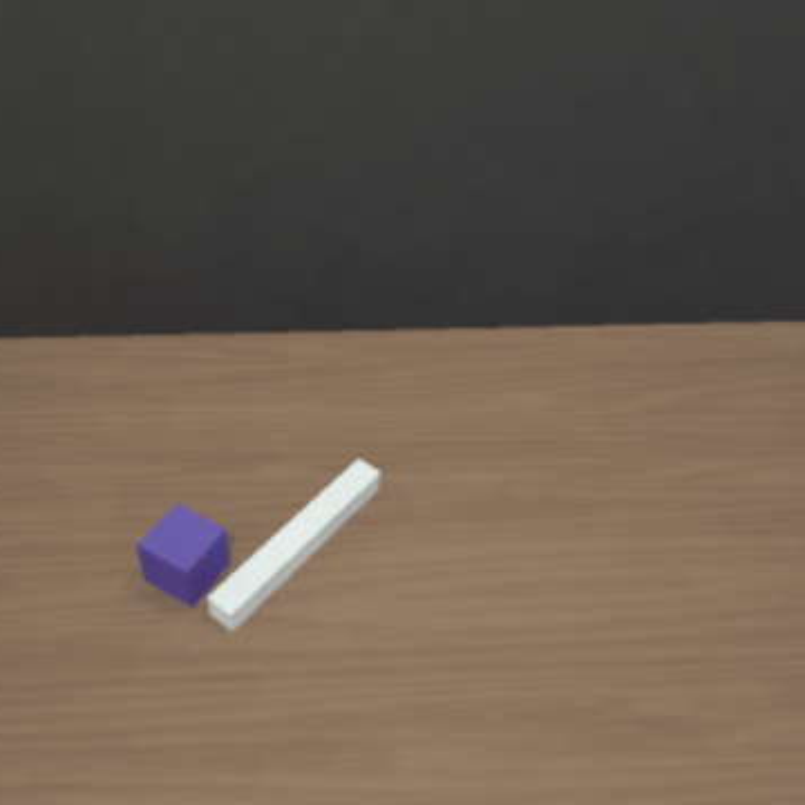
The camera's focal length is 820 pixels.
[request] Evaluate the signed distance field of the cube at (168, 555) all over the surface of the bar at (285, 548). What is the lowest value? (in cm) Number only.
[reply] 1
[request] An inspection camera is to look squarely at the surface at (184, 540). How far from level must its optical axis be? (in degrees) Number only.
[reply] 90
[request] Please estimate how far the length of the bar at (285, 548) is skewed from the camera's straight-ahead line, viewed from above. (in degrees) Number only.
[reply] 31
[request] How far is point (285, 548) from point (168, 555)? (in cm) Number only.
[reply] 7
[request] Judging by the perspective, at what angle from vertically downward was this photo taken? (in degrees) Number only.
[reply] 47
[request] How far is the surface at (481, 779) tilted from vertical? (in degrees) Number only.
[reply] 90
